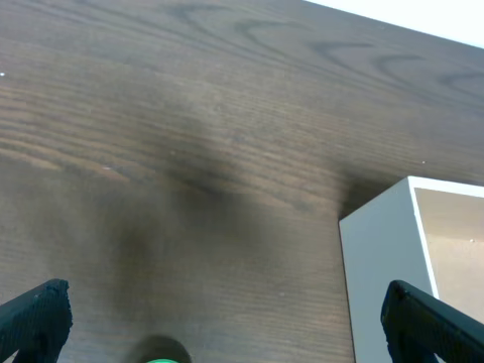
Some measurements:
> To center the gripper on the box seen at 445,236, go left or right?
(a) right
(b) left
a
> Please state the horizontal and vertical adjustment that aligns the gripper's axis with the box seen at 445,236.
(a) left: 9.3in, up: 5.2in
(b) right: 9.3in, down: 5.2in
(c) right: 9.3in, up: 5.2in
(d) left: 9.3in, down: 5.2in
b
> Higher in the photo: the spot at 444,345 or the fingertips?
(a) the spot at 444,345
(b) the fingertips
b
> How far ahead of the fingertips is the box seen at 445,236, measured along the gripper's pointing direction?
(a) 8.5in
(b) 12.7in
a
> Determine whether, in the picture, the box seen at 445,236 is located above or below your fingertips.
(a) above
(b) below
a
